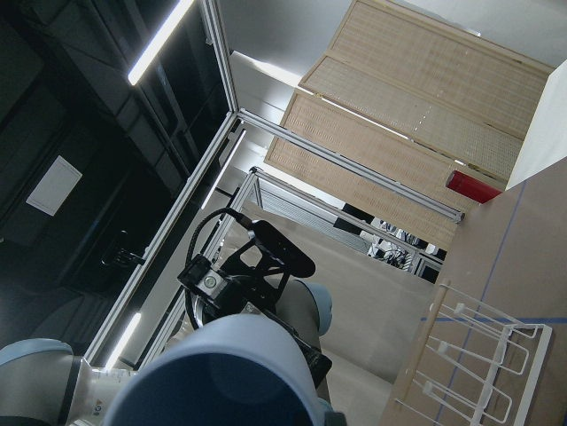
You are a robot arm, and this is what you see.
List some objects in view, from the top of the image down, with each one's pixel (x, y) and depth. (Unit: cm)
woven bamboo screen: [415, 99]; 208.7 cm
white wire rack: [473, 360]; 89.2 cm

